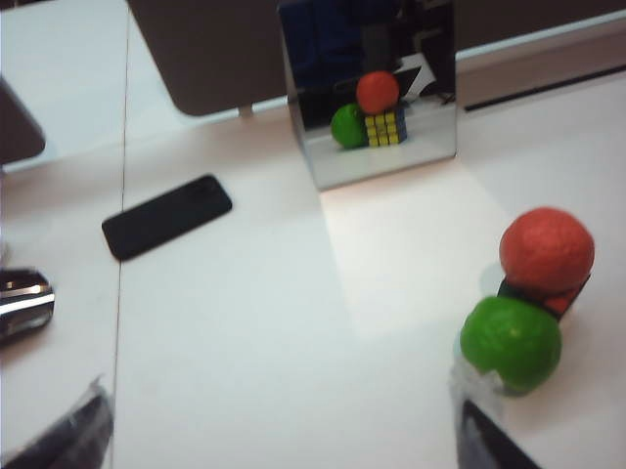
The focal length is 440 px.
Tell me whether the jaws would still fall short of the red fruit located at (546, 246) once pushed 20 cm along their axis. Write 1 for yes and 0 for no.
1

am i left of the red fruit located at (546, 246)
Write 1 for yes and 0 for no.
1

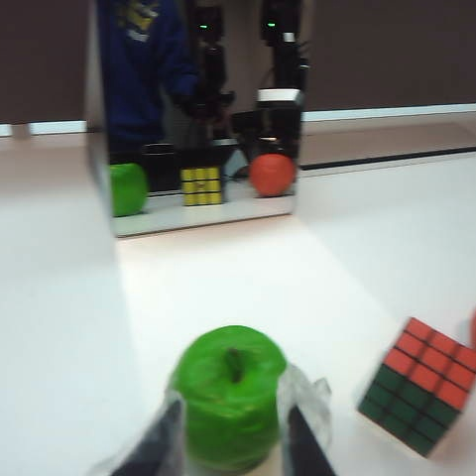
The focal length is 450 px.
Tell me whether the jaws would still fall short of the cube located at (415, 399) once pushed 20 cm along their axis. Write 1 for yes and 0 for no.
0

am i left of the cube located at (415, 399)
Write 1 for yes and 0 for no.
1

